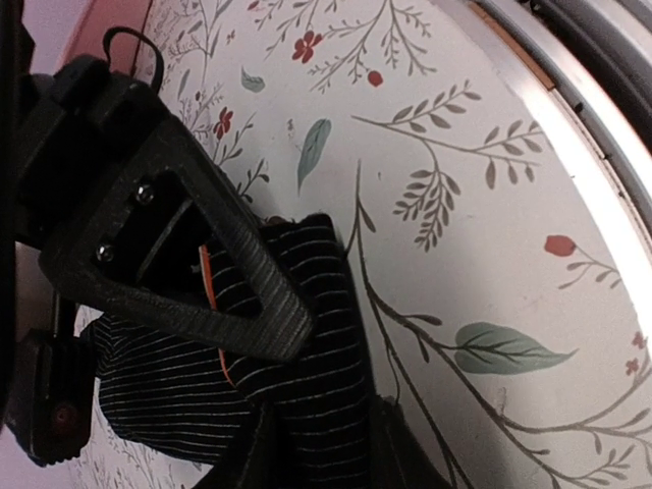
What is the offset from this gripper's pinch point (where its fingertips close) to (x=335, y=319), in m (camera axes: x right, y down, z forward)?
(0.003, -0.030, 0.001)

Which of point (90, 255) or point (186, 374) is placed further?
point (186, 374)

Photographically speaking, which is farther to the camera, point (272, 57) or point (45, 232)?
point (272, 57)

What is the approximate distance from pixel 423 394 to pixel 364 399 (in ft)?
0.066

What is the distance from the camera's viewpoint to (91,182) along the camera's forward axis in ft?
0.297

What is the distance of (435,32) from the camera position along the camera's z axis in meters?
0.107

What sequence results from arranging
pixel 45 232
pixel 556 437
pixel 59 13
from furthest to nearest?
pixel 59 13 → pixel 45 232 → pixel 556 437

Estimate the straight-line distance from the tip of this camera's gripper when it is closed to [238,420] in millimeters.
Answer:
48

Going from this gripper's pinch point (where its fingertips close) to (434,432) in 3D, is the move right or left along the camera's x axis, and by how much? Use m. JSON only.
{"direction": "right", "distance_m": 0.033}

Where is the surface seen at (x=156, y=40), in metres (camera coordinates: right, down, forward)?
(-0.178, -0.212, 0.299)

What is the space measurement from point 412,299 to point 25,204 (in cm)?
12.1

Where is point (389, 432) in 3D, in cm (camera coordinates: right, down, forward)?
(1.5, 4.5, 7.2)

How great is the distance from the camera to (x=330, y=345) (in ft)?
0.299

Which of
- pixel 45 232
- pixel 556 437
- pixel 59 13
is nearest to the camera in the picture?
pixel 556 437

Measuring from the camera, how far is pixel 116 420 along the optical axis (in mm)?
173

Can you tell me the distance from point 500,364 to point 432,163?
2.48 inches

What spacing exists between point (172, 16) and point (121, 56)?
0.270ft

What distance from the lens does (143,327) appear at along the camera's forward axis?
173 mm

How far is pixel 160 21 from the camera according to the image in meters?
0.309

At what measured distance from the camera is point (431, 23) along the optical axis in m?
0.108

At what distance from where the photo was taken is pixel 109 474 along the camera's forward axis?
0.825ft

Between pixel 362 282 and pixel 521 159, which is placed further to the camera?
pixel 362 282

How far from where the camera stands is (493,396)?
0.268 ft

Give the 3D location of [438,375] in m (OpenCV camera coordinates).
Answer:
(0.034, 0.040, 0.093)

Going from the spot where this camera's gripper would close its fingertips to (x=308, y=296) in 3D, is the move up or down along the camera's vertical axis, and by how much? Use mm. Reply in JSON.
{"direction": "up", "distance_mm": 36}

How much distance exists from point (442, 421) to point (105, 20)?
0.491m

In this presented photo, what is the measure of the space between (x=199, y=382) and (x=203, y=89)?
0.573ft
